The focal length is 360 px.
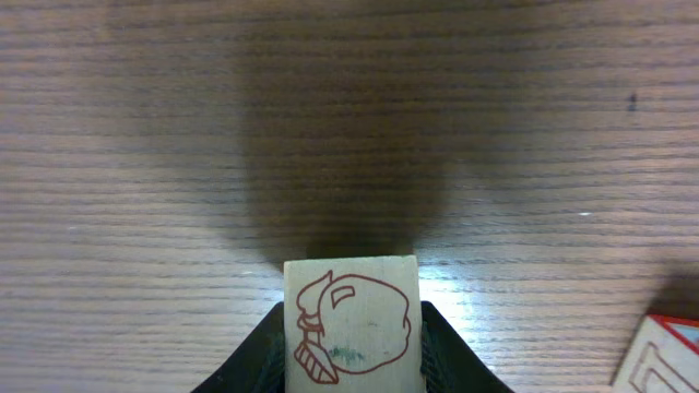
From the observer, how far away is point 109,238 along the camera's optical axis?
108mm

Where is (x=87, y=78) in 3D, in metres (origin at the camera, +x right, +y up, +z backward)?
(-0.071, 0.032, -0.094)

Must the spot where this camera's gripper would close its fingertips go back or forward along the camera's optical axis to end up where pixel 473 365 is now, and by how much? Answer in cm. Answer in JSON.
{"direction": "back", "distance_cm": 3.3}

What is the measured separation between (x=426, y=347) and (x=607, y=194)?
0.233 feet

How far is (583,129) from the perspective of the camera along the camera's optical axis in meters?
0.095

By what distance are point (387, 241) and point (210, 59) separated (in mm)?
70

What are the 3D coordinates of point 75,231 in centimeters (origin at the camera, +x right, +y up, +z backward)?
(-8.5, -1.1, -10.8)

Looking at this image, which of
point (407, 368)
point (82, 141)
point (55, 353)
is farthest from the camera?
point (55, 353)

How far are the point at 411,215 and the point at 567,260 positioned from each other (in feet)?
0.164

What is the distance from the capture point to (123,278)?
0.112 metres

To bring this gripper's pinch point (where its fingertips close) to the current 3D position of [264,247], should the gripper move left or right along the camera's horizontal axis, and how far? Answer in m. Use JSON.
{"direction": "left", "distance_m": 0.026}

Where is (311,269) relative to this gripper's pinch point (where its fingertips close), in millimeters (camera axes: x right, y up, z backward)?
(-8, 17, 13)

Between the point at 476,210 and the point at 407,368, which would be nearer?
the point at 407,368

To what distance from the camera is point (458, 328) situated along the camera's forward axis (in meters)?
0.115

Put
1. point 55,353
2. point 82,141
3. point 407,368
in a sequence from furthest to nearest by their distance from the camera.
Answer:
point 55,353 > point 82,141 > point 407,368

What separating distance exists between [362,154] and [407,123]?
0.015 metres

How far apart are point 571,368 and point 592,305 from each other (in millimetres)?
25

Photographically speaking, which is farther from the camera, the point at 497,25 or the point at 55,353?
the point at 55,353

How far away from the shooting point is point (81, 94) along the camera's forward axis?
0.095 meters

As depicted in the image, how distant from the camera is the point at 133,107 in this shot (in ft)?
0.315

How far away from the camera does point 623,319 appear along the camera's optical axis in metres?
0.112

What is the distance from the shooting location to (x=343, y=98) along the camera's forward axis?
3.71 inches

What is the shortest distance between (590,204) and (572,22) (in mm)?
50

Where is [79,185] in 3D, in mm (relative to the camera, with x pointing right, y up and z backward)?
(-80, 4, -103)

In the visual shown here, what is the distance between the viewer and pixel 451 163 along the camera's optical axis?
0.324ft

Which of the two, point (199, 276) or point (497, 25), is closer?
point (497, 25)

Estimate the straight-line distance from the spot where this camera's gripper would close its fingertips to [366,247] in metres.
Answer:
0.023
